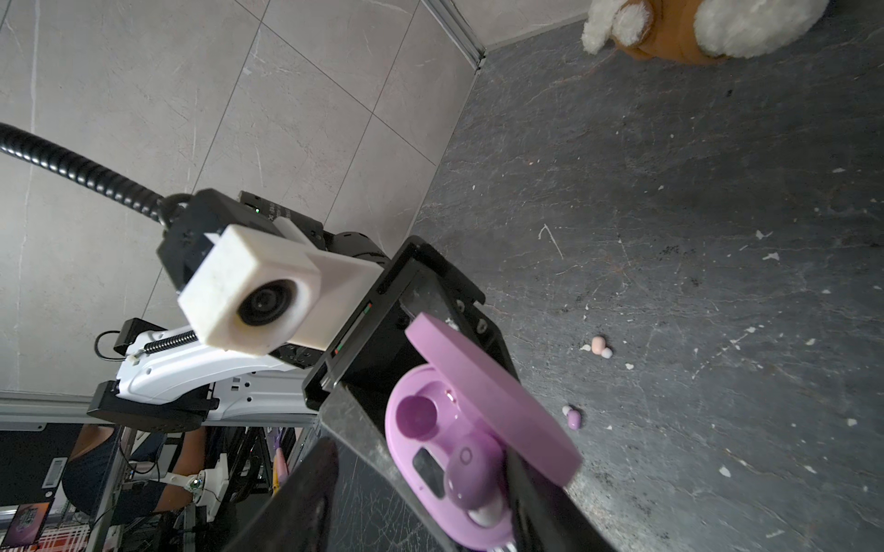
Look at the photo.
Tell me the x, y and z of the lilac earbud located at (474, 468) as seen from the camera, in mm, with x right, y down, z forward. -> (16, 55, 95)
